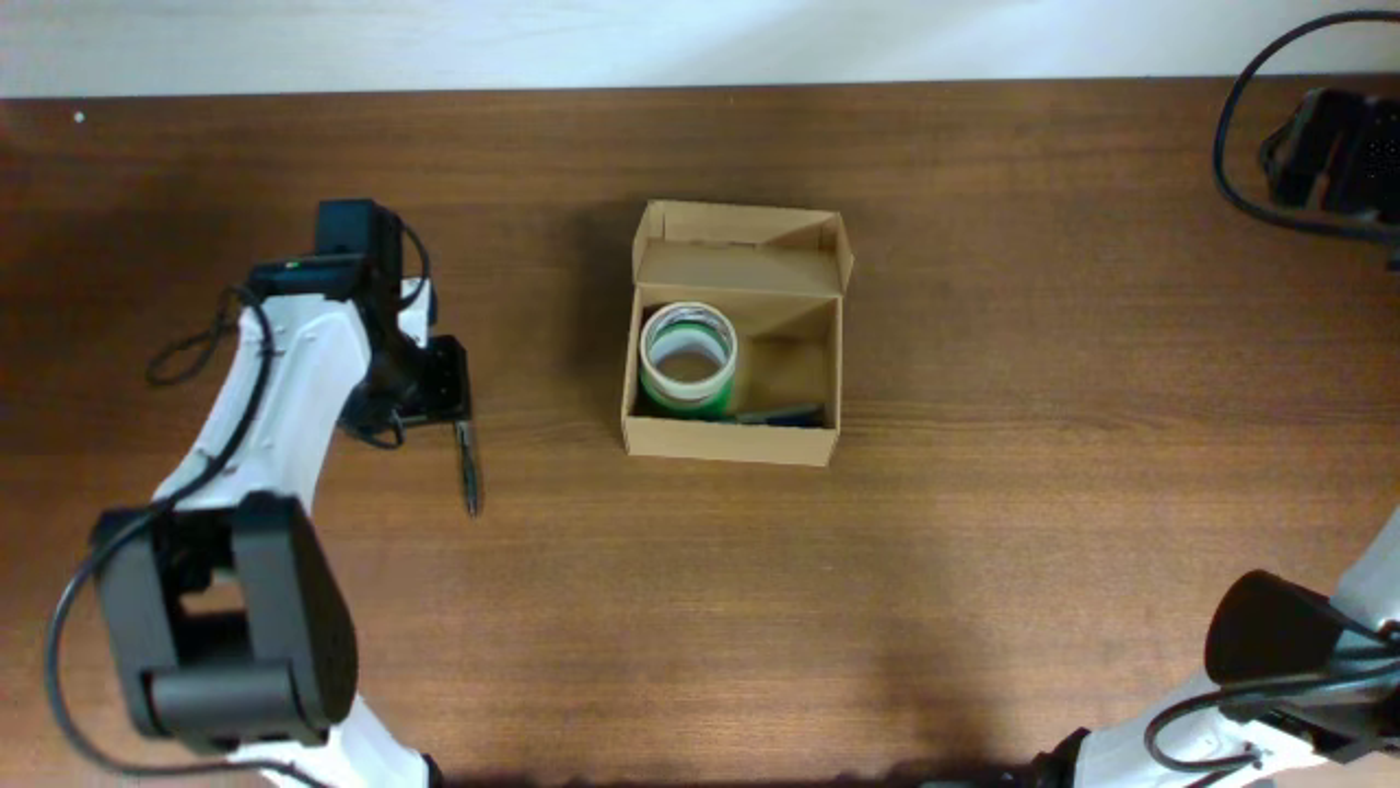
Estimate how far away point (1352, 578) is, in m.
0.448
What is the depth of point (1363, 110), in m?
0.550
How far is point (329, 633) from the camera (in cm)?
48.8
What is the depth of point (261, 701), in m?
0.467
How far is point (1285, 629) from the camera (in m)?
0.458
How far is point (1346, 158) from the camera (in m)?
0.558
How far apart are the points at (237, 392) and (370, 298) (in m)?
0.120
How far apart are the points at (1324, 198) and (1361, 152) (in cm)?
3.0
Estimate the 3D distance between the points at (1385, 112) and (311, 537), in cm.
61.0
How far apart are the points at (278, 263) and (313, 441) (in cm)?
15.0
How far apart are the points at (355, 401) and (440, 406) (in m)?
0.068
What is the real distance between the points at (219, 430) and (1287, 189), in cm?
61.3
